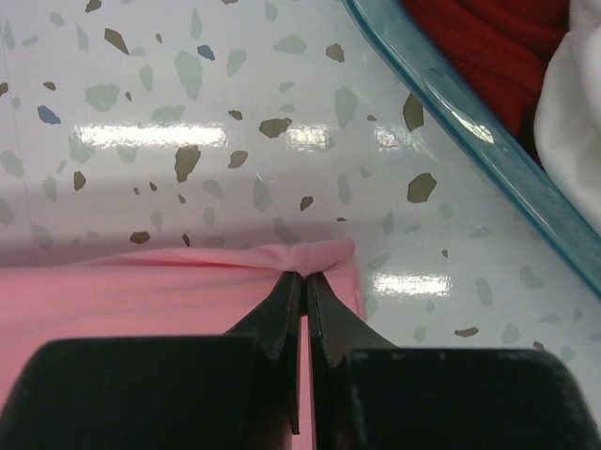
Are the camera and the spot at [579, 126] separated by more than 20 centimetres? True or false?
False.
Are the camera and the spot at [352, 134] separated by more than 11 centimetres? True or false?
True.
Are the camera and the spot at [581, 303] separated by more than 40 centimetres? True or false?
False.
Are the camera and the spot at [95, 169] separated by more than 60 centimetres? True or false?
False.
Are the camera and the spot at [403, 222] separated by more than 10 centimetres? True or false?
True.
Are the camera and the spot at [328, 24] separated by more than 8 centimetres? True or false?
True.
